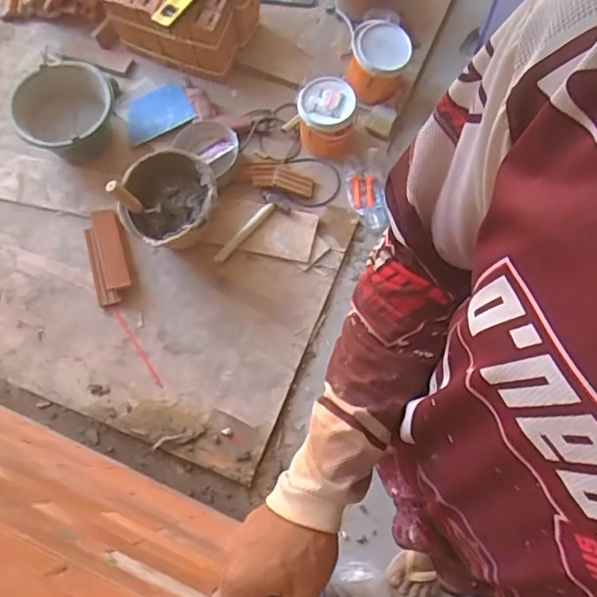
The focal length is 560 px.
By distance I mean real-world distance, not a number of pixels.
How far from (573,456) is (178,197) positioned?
4.443ft

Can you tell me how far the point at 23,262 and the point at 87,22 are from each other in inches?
29.90

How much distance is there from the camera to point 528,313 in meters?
0.252

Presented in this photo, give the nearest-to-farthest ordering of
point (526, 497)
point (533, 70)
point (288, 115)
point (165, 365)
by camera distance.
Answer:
1. point (533, 70)
2. point (526, 497)
3. point (165, 365)
4. point (288, 115)

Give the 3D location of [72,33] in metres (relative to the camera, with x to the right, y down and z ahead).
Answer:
(-0.688, -0.805, 1.691)

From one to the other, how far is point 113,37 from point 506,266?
1.720 meters

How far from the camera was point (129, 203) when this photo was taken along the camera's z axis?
4.491 ft

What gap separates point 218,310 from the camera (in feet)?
4.899

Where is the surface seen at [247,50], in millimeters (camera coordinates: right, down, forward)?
(-155, -762, 1707)

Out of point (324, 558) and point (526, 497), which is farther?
point (324, 558)

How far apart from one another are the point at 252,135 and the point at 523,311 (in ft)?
4.734

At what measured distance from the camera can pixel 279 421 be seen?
1.407 meters

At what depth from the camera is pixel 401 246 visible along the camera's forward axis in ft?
1.446

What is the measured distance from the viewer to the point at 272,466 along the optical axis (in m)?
1.373

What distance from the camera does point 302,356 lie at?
144.5 centimetres

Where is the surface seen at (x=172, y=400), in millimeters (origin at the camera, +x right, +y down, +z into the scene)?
(-316, 255, 1396)

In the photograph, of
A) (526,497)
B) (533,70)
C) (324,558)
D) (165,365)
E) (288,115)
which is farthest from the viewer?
(288,115)

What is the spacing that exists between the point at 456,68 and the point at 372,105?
0.365 meters

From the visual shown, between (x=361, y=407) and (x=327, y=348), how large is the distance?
41.09 inches

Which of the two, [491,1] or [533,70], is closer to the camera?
[533,70]

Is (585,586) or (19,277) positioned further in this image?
(19,277)

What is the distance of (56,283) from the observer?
1513 mm

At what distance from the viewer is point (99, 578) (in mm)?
512
